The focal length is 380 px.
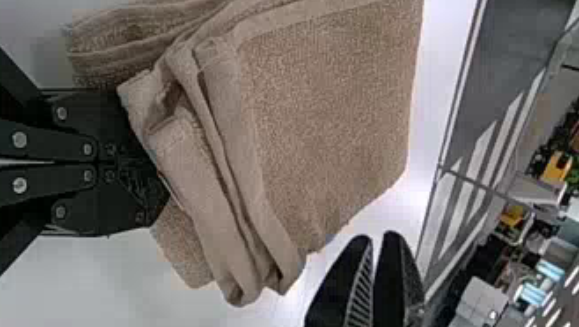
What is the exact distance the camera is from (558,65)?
5680 mm

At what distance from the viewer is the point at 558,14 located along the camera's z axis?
4.718m

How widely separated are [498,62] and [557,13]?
176.2 cm

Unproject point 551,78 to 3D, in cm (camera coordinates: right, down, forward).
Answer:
(426.0, -138.8, 596.9)

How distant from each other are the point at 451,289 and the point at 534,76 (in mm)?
4590

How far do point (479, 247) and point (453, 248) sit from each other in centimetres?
260.8

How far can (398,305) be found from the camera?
24.1cm

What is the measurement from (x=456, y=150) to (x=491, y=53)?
99.3cm

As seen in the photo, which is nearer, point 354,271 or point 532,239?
point 354,271

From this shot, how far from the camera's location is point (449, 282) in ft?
24.056

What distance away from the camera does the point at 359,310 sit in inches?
8.47

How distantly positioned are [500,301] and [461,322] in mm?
880

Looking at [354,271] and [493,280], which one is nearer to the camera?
[354,271]

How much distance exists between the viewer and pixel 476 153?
177.79 inches

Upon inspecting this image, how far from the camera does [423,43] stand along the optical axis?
0.377m

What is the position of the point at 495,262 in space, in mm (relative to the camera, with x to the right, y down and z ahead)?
(4559, 2204, 8224)

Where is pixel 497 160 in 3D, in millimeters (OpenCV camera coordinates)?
(3130, -40, 5598)

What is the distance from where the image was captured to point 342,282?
0.212 meters

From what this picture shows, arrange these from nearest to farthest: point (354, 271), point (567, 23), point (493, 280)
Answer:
point (354, 271), point (567, 23), point (493, 280)

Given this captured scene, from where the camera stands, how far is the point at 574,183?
877.3 cm

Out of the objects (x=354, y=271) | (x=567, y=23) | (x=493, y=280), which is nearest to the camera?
(x=354, y=271)

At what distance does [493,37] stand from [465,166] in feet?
5.338
